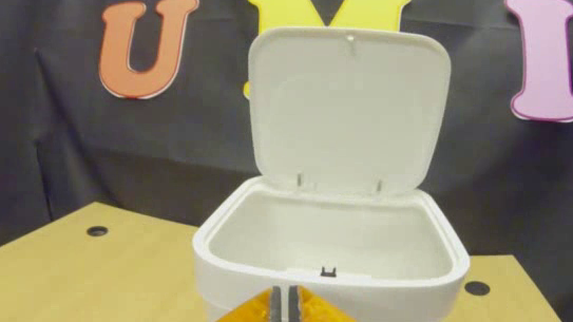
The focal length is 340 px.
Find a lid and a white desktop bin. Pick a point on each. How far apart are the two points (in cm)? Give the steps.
Lid: pixel (345, 82), depth ≈ 33.8 cm
White desktop bin: pixel (336, 212), depth ≈ 36.7 cm
Offset across the image ≈ 15.8 cm
Depth offset = 36.7 - 33.8 = 2.9 cm
Total distance = √(offset across the image² + depth offset²) = √(15.8² + 2.9²) = 16.1 cm
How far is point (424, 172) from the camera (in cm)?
35.1
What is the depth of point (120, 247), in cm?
65.3
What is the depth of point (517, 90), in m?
0.55
